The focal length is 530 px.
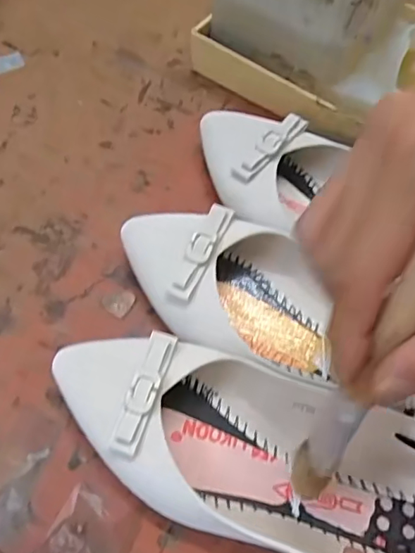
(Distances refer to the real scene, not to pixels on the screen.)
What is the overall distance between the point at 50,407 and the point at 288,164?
24.4 cm

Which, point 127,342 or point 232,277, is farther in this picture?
point 232,277

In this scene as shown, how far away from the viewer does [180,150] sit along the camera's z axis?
0.416m

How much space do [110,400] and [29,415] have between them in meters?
0.065

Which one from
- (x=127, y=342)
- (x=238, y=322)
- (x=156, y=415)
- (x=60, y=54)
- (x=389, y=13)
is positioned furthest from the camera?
(x=60, y=54)

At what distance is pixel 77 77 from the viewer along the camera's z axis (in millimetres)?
452

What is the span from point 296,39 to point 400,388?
0.290 m

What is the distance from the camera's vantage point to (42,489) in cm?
29.4

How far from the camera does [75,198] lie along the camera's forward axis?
392 mm

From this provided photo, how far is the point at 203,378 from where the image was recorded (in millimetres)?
317

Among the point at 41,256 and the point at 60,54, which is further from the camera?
the point at 60,54

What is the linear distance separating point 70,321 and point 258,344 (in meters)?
0.124

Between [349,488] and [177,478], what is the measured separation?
98 millimetres

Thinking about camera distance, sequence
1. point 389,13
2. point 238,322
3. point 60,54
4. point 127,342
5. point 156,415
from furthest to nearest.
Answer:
point 60,54 > point 389,13 > point 238,322 > point 127,342 > point 156,415

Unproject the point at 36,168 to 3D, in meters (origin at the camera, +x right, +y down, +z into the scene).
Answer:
(-0.134, -0.084, 0.407)

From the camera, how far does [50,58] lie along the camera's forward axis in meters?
0.462

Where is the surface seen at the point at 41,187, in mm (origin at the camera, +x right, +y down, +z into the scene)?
(-126, -67, 395)

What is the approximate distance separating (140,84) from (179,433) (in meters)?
0.298

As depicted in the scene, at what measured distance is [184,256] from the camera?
324 millimetres

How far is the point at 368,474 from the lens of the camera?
0.968ft

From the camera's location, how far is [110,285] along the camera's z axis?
1.175ft

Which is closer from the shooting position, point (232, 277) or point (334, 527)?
point (334, 527)

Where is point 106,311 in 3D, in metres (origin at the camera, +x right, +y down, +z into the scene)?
(-0.068, 0.024, 0.349)
